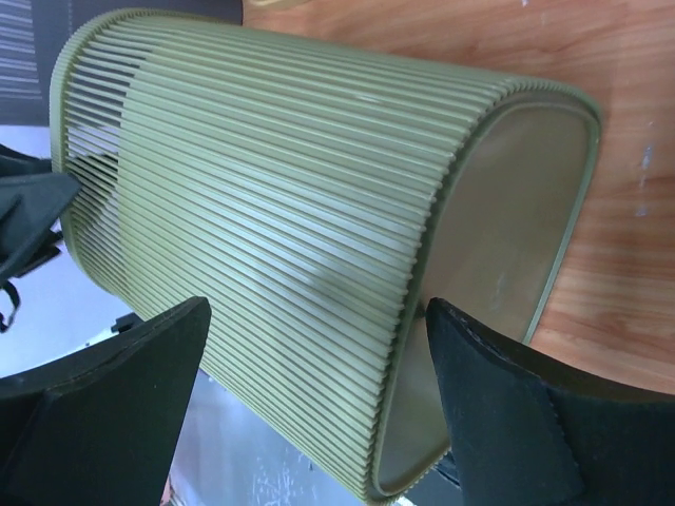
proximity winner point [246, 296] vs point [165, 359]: point [165, 359]
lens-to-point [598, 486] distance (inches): 2
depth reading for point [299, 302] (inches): 6
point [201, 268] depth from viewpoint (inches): 8
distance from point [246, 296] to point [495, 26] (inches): 11
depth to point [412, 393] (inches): 7
